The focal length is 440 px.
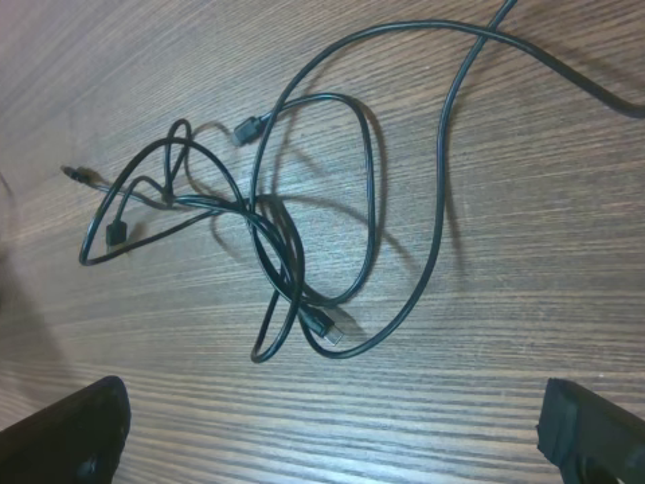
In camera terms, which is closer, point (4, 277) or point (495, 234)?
point (495, 234)

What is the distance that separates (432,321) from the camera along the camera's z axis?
201 millimetres

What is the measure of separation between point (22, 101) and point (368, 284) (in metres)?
0.413

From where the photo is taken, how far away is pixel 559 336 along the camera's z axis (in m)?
0.170

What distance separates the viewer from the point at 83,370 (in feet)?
1.274

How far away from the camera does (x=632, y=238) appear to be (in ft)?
0.506

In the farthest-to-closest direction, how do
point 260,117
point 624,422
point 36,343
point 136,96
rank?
point 36,343 → point 136,96 → point 260,117 → point 624,422

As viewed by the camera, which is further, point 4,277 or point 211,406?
point 4,277

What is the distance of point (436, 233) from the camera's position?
19.5cm

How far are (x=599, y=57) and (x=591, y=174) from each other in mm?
44

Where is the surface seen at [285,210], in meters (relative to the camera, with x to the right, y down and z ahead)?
(-0.021, -0.018, 0.249)

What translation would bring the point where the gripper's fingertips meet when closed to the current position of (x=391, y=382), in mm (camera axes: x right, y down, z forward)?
(31, 35, 120)

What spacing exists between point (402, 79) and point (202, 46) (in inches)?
5.81

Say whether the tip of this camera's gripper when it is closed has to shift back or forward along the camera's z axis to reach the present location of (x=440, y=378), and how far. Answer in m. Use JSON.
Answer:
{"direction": "forward", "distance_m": 0.105}

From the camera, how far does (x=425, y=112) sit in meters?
0.198

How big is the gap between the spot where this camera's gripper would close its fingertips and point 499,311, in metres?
0.114

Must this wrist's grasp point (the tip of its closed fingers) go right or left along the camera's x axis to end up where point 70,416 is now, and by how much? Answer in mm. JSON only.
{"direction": "left", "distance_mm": 47}

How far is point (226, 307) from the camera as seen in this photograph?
0.280 metres

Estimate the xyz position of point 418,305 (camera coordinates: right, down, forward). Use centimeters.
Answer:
(4.6, 3.0, 20.5)

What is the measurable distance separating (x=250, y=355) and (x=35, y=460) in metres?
0.206

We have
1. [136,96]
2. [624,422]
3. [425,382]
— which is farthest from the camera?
[136,96]

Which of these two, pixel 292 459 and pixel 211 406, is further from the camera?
pixel 211 406

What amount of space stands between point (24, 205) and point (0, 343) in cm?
16.7

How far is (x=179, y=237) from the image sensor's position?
0.303 meters

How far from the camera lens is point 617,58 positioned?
15.4 centimetres

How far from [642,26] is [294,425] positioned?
0.810 ft

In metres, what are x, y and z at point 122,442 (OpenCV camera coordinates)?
(-0.043, 0.043, 0.095)
